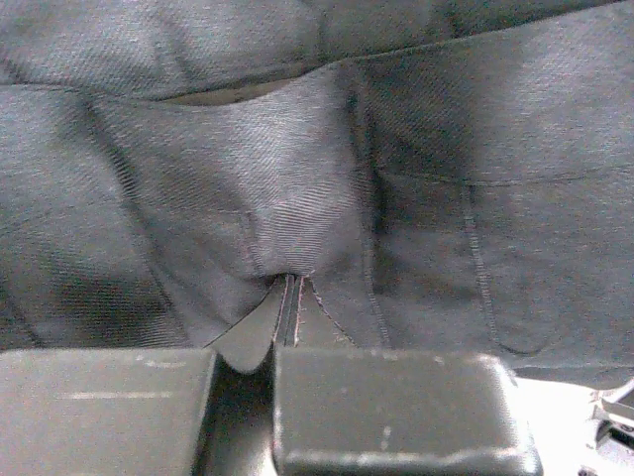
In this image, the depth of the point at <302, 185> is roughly 0.119 metres.
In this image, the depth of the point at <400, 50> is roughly 0.109 metres.
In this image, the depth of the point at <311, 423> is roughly 0.031 metres.
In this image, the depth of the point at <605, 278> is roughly 0.124 metres.
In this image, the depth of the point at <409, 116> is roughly 0.116 metres.
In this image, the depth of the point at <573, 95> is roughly 0.106 metres.
